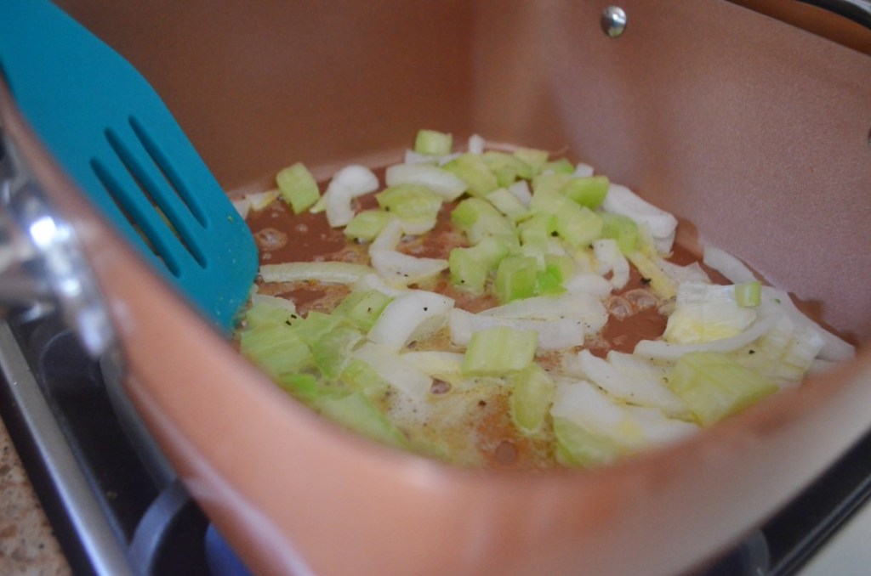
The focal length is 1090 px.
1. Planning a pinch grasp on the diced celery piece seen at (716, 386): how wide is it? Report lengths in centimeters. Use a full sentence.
The estimated width of the diced celery piece seen at (716, 386) is 1.7 centimeters.
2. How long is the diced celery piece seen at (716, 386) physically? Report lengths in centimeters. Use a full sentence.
The overall length of the diced celery piece seen at (716, 386) works out to 2.5 centimeters.
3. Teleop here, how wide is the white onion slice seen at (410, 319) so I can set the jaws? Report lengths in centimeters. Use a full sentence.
A gripper closing on the white onion slice seen at (410, 319) needs an opening of about 1.1 centimeters.
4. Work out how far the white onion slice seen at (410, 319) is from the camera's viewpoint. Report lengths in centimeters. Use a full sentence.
Along the camera's viewing axis, the white onion slice seen at (410, 319) is 27.6 centimeters out.
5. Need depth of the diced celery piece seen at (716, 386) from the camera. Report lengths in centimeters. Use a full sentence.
From the viewpoint of this photo, the diced celery piece seen at (716, 386) is 25.2 centimeters away.
